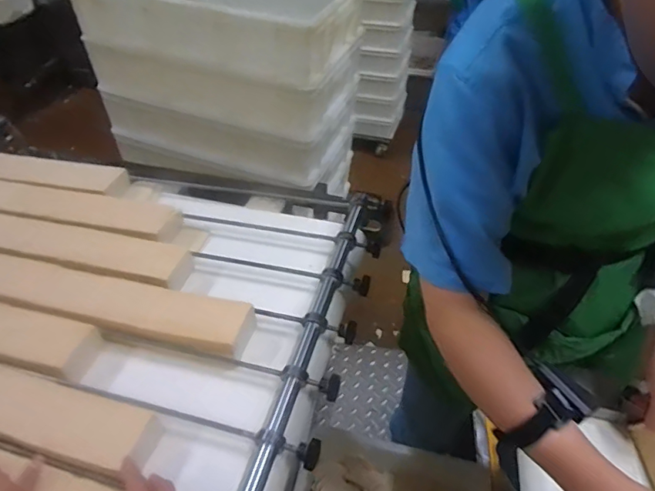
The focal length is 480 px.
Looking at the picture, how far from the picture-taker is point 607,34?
0.43 m

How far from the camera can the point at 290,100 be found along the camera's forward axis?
1.17 meters

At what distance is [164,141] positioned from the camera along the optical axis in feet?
4.59

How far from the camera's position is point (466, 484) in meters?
1.09

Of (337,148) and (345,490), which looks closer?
(345,490)

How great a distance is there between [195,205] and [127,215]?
0.13m

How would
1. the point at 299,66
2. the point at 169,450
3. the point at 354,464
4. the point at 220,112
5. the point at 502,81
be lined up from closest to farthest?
the point at 502,81 < the point at 169,450 < the point at 299,66 < the point at 354,464 < the point at 220,112

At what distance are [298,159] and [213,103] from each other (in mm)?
280

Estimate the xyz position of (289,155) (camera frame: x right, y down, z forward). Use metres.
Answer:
(-0.101, -0.240, 1.257)

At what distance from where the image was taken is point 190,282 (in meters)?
0.82

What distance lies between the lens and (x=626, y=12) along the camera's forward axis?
1.329 feet

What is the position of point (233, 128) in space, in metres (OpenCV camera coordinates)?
(-0.261, -0.323, 1.308)

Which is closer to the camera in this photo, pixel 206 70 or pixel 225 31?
pixel 225 31

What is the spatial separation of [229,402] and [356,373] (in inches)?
41.80

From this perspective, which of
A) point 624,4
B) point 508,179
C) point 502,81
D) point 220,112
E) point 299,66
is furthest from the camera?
point 220,112

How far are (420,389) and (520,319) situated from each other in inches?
18.49

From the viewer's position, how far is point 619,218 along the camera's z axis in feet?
1.77

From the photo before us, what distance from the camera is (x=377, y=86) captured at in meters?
2.62

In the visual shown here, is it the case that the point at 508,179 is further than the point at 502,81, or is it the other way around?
the point at 508,179

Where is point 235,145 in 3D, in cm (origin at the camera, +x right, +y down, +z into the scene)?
(-25.7, -27.9, 132.3)

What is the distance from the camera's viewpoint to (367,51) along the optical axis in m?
2.43

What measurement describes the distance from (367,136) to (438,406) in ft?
6.15

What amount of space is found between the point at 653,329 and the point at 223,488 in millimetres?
606
